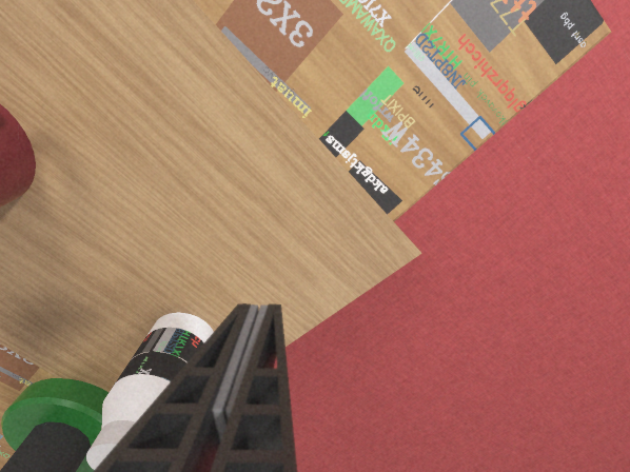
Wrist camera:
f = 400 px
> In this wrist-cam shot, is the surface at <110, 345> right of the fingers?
No
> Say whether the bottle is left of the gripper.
Yes
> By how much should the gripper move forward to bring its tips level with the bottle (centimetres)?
6.1 centimetres
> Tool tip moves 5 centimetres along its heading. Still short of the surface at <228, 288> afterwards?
Yes
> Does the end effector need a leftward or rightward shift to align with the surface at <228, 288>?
Left
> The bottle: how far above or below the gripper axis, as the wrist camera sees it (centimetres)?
9.8 centimetres down
